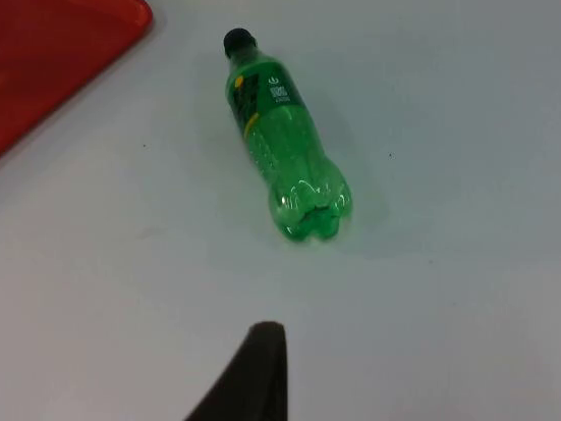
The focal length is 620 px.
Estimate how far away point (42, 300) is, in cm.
45.4
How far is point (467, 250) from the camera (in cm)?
45.8
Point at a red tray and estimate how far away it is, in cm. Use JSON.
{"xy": [64, 17], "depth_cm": 67.9}
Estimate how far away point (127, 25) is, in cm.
65.6
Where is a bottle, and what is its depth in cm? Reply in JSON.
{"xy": [309, 189], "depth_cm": 44.9}
